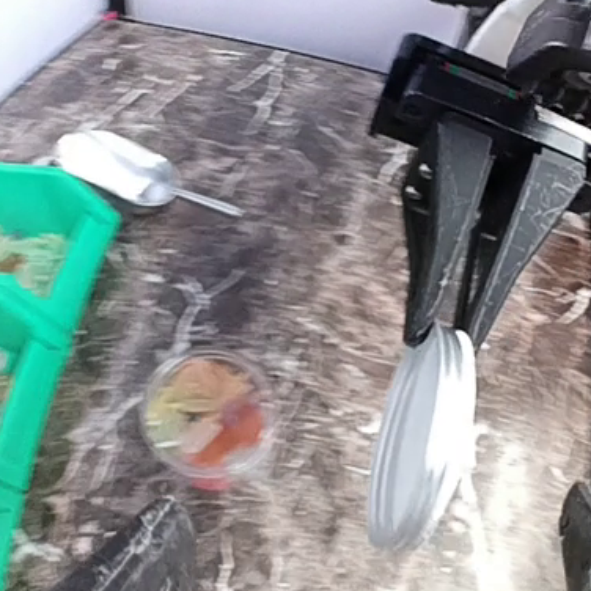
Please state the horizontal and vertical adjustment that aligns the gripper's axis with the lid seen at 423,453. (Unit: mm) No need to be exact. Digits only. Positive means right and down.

13, 29

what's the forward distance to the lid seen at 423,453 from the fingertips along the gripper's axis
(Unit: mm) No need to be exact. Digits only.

46

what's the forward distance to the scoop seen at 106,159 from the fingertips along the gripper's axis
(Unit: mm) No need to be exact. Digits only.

362

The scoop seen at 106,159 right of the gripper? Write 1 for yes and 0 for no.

0

